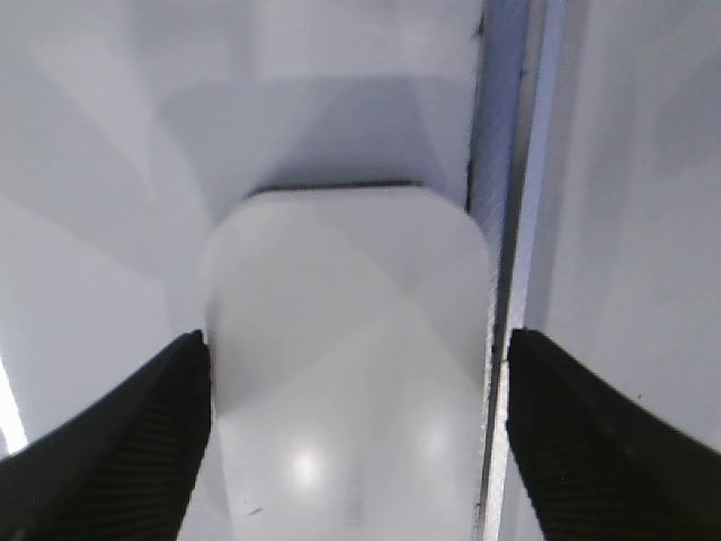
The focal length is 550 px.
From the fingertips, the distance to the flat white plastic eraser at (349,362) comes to 6 millimetres.
